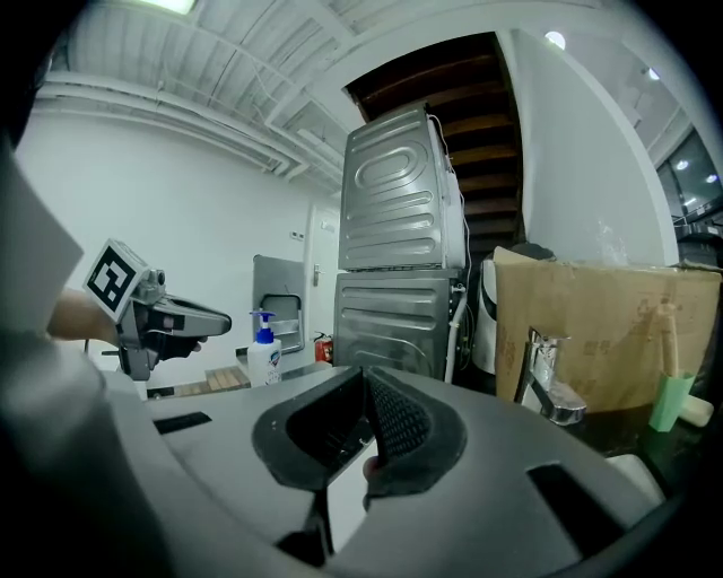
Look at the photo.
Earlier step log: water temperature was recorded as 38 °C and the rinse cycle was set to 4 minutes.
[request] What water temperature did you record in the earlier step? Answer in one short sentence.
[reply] The recorded water temperature was 38 °C.
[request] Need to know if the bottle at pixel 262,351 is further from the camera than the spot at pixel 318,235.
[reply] Nope
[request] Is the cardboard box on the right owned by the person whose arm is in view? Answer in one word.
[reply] Unknown
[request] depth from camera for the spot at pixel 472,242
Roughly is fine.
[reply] Roughly 1.8 meters
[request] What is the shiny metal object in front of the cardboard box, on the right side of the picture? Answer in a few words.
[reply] A chrome faucet
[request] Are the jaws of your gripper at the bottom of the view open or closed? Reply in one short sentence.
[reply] My gripper's jaws look closed, with their tips together.
